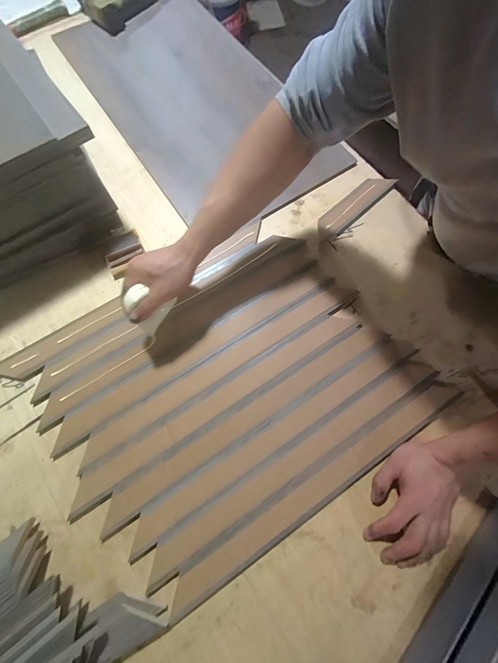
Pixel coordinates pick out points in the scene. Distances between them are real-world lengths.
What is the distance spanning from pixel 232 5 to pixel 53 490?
2.730 meters

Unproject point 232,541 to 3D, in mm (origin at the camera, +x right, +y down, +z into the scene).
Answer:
(-23, 290, 378)

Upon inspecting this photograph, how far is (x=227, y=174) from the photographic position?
35.3 cm

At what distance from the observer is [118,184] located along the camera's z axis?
0.561 meters

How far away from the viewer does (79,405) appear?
425mm

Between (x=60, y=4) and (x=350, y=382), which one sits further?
(x=60, y=4)

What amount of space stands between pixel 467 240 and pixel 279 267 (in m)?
0.278

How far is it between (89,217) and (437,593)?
768 millimetres

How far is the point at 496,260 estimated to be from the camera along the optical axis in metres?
0.368

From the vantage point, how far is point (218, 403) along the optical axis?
42.8 centimetres

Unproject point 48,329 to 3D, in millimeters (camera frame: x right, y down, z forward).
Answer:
(-339, -4, 464)

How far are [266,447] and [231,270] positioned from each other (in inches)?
11.82

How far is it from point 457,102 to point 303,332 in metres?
0.313

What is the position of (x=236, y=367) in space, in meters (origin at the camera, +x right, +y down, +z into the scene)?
(-0.019, 0.058, 0.444)

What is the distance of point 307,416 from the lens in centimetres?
42.7

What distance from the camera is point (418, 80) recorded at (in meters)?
0.219

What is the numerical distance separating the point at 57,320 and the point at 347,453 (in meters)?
0.518

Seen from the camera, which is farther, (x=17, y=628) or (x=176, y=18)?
(x=176, y=18)

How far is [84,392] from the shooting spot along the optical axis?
43.0cm

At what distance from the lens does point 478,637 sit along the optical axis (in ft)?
1.157

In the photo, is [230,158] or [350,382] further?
[350,382]
